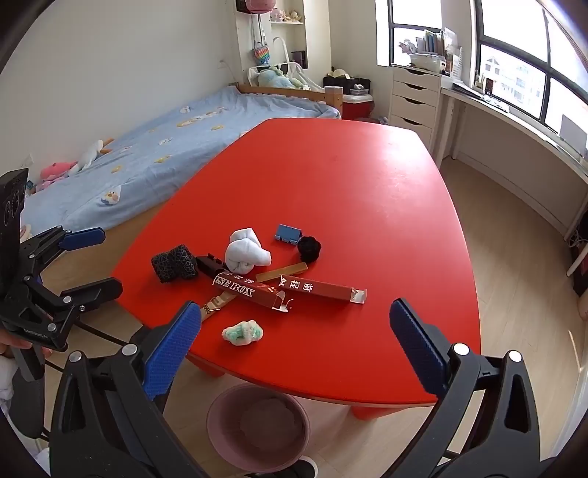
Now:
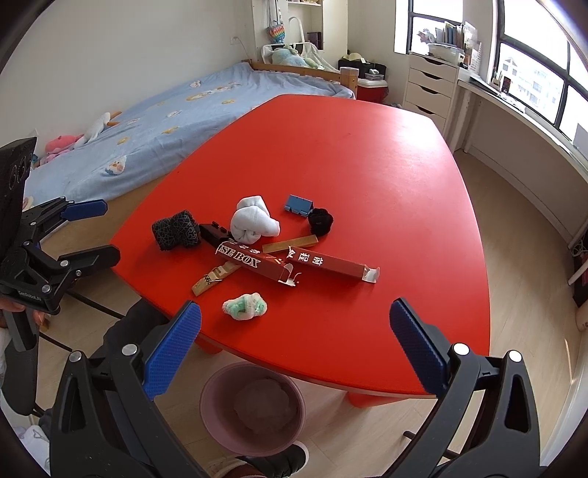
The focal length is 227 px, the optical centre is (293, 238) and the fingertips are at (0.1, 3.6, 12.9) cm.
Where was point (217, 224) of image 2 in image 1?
[213, 256]
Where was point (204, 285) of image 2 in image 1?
[204, 315]
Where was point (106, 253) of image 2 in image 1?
[108, 286]
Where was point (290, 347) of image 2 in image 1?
[286, 367]
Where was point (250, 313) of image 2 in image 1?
[248, 339]
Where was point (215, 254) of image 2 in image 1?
[212, 285]
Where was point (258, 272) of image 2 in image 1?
[253, 300]
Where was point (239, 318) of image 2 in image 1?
[238, 344]
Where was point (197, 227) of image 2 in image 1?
[194, 260]
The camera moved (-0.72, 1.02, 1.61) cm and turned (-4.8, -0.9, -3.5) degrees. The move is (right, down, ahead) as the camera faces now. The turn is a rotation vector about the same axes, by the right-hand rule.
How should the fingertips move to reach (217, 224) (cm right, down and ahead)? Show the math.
Same point in image 1: (213, 256)
Lens distortion: small
Corrected for the turn = (213, 256) rotated by (4.8, 0.9, 3.5) degrees = (217, 232)
Parallax in y = 232 − 224 = 8 px, too small to triangulate
Depth ≈ 26.1 cm
Right of the camera ≈ -9.0 cm
Down from the camera ≈ -1.7 cm
From the fingertips = (right, down, depth) − fingertips = (-9.0, -1.7, 26.1) − (0.1, 3.6, 12.9) = (-9.1, -5.3, 13.2) cm
Between the fingers? no
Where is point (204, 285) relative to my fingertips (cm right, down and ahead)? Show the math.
Same point in image 1: (204, 315)
Lens distortion: too large to triangulate
Depth ≈ 21.2 cm
Right of the camera ≈ -8.9 cm
Down from the camera ≈ 4.7 cm
From the fingertips = (right, down, depth) − fingertips = (-8.9, 4.7, 21.2) − (0.1, 3.6, 12.9) = (-9.0, 1.1, 8.3) cm
Between the fingers? no
